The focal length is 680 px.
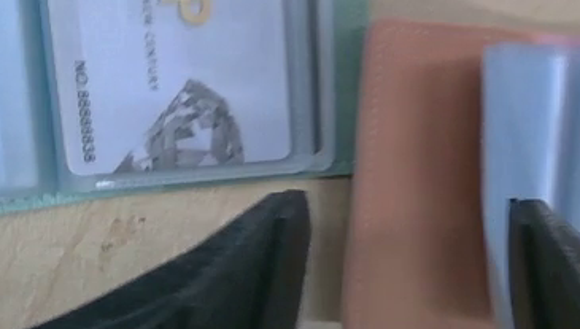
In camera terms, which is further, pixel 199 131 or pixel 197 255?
pixel 199 131

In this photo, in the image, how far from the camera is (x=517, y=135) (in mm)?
202

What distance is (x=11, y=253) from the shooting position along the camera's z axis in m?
0.20

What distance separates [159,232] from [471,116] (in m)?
0.10

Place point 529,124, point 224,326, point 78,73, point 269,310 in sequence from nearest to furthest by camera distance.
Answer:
point 224,326 < point 269,310 < point 78,73 < point 529,124

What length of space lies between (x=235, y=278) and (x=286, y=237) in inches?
1.14

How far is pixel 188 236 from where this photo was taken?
208 millimetres

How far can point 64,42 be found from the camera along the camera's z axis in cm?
17.5

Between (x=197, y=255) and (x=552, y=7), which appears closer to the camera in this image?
(x=197, y=255)

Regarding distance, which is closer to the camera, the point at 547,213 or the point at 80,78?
the point at 547,213

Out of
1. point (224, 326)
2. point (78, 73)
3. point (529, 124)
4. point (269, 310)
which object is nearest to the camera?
point (224, 326)

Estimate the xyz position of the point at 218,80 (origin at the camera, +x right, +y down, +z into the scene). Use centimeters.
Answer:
(-1.7, -2.2, 18.0)

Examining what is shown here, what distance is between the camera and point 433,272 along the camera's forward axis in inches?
8.41

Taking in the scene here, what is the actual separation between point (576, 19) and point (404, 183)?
0.269ft

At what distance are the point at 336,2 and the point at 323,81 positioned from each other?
0.071ft

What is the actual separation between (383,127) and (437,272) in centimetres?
5.0

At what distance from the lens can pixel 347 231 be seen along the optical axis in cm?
21.1

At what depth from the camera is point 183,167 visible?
0.609 feet

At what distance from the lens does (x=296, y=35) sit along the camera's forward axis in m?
0.18

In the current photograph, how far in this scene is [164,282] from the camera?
10.1 cm

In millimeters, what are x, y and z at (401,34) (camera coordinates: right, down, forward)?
(33, -38, 197)

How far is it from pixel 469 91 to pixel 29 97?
4.65 inches

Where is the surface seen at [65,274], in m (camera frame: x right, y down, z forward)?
(-0.058, 0.029, 0.204)
